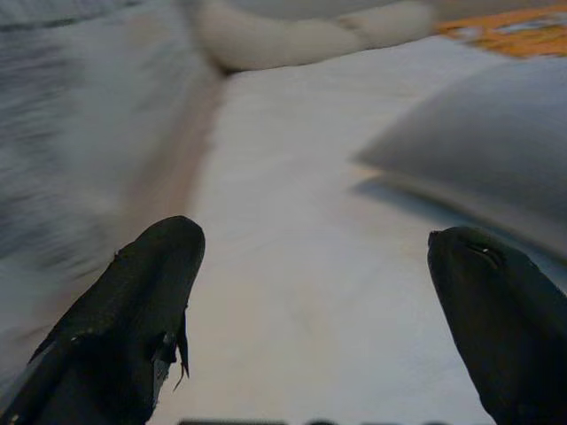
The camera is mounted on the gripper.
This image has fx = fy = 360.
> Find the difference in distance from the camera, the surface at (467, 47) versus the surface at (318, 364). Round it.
Estimated 67 centimeters.
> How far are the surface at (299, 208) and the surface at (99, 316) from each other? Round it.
Around 43 centimeters.
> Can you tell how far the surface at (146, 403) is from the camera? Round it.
About 7 centimeters.
